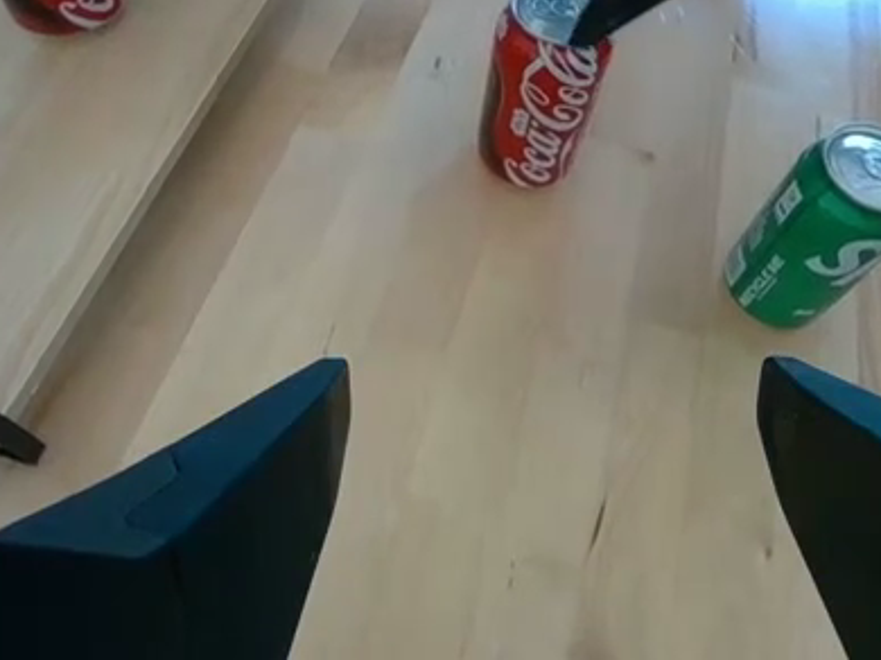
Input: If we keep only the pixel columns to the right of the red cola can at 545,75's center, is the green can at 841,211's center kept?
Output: Yes.
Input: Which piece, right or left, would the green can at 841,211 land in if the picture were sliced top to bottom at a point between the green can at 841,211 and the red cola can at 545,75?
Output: Right.
